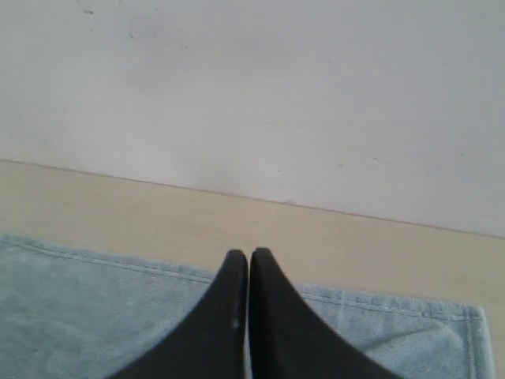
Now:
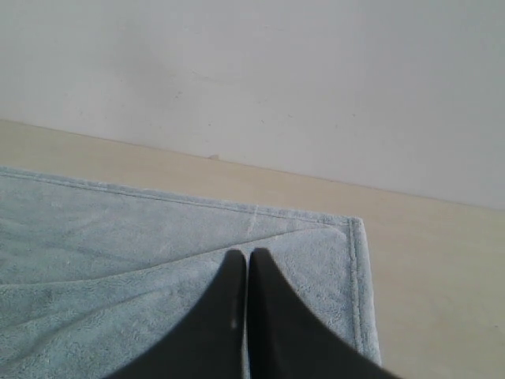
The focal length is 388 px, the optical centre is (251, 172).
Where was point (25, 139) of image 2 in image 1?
[105, 201]
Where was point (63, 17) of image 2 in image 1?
[114, 84]
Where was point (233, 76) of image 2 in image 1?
[301, 127]
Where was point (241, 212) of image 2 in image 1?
[324, 304]
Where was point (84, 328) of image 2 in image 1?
out of view
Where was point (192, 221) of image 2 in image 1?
hidden
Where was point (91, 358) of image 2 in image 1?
out of view
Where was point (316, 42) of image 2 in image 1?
[403, 84]
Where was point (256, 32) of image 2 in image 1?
[322, 80]
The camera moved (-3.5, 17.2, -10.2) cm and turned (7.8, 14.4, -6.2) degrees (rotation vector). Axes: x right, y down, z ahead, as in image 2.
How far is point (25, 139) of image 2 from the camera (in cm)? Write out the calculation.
In image 1: (105, 201)
Lens distortion: small
With the camera's turn undone = (105, 201) rotated by (-7.8, -14.4, 6.2) degrees = (-31, 239)
Parallax in y = 239 - 139 = 100 px
Pixels from centre = 239 - 172 = 67 px
Depth = (focal length · move down - pixels from centre · move ahead) / parallax = (388 · 17.2 - 67 · (-10.2)) / 100 = (6673.6 - (-683.4)) / 100 = 7357 / 100 = 73.6 cm
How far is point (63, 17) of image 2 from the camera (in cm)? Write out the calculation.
In image 1: (114, 84)
Lens distortion: small
With the camera's turn undone = (114, 84) rotated by (-7.8, -14.4, 6.2) degrees = (6, 109)
Parallax in y = 109 - 17 = 92 px
Pixels from centre = 109 - 172 = -63 px
Depth = (focal length · move down - pixels from centre · move ahead) / parallax = (388 · 17.2 - (-63) · (-10.2)) / 92 = (6673.6 - 642.6) / 92 = 6031 / 92 = 65.6 cm
